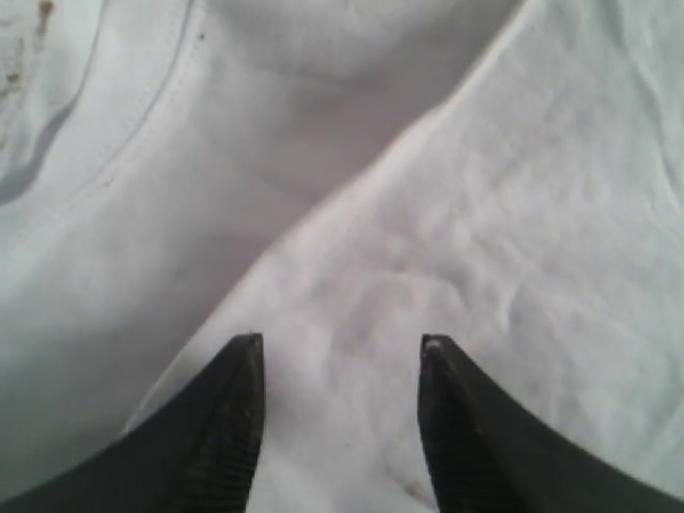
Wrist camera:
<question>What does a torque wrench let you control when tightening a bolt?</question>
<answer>How much torque is applied</answer>
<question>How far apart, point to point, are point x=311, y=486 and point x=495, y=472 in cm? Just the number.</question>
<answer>10.1</answer>
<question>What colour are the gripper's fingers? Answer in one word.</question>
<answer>Black</answer>
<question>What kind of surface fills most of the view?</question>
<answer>Wrinkled, folded fabric</answer>
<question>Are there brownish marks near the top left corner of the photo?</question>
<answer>Yes, there are some brownish marks near the top left corner.</answer>
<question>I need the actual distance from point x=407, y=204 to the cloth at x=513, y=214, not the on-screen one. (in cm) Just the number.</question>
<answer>3.4</answer>
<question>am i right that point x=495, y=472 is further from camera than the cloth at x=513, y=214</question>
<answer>No.</answer>
